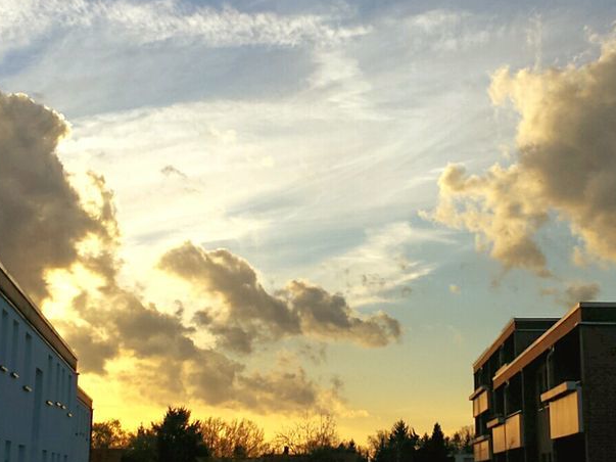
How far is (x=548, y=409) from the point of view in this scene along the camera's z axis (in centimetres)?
3987

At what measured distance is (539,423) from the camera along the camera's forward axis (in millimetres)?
41962

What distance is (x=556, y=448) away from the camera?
38315 millimetres

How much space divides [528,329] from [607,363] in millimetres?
19596

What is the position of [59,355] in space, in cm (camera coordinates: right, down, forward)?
(-954, 476, 4200)

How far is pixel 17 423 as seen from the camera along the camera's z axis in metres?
30.3

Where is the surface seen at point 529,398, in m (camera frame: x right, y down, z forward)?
(9.03, 6.79, 44.13)

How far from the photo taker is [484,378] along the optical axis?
62173mm

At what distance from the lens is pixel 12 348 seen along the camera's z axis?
96.6 ft

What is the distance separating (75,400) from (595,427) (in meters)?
27.2

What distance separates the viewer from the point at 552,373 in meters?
37.5

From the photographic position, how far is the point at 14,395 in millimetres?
29655

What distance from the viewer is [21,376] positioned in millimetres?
31434

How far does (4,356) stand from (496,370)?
34.0 meters

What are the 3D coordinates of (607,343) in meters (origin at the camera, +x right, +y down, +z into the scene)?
(8.68, 3.27, 31.33)
